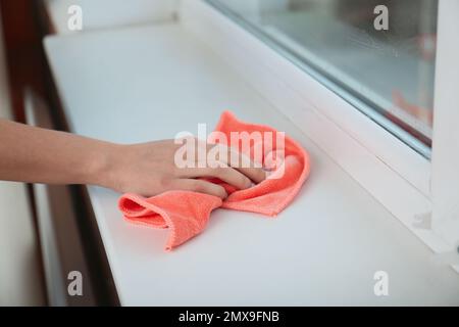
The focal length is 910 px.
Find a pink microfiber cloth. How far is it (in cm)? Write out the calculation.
Location: (201, 205)
Edges: (128, 220), (307, 158)
Span in the image = √((307 - 128)² + (220 - 158)²) = 189 px
True span ≈ 21.0 cm
Distance = focal length · true span / span in the image = 910 · 21.0 / 189 = 101.1 cm
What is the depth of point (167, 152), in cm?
104.7
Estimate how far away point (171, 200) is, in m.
0.992
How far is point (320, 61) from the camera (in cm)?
125.8
